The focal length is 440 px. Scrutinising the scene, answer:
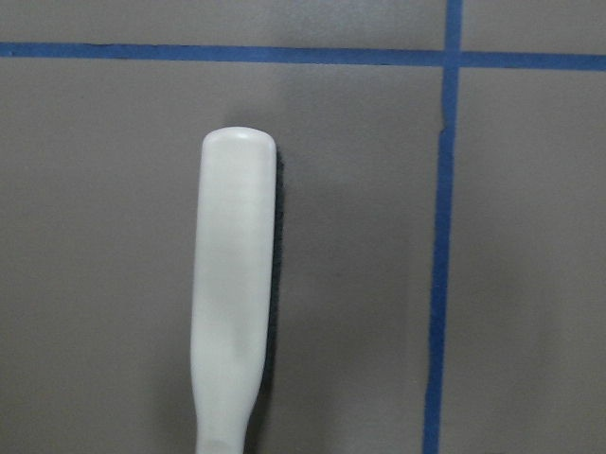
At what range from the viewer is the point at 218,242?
0.26m

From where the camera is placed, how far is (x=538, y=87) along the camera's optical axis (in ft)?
0.97

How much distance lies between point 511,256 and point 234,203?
0.616 feet

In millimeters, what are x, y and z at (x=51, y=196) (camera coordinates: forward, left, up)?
(316, 182, 21)

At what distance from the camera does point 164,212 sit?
0.31m

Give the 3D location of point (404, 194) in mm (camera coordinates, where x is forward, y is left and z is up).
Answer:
(300, -69, 21)

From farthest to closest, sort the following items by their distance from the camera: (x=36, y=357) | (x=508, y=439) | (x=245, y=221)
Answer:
(x=36, y=357) → (x=508, y=439) → (x=245, y=221)

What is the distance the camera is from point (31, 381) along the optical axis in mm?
313

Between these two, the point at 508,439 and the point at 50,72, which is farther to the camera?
the point at 50,72

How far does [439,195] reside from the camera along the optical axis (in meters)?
0.29

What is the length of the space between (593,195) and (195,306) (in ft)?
0.89

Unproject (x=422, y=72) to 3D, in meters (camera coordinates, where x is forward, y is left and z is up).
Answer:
(0.300, -0.081, 0.105)

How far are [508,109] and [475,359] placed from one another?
17.1 centimetres

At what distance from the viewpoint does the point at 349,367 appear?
0.30 metres

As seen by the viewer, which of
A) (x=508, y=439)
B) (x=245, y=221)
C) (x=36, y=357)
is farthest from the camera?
(x=36, y=357)

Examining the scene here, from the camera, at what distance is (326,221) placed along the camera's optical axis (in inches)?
11.93

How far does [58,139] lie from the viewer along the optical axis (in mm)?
316

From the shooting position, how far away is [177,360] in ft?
1.01

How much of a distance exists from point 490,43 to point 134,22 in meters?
0.25

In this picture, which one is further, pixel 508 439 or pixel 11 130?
pixel 11 130

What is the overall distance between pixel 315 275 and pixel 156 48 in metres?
0.20

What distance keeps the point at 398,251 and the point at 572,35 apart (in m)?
0.19

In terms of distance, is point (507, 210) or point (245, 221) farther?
point (507, 210)
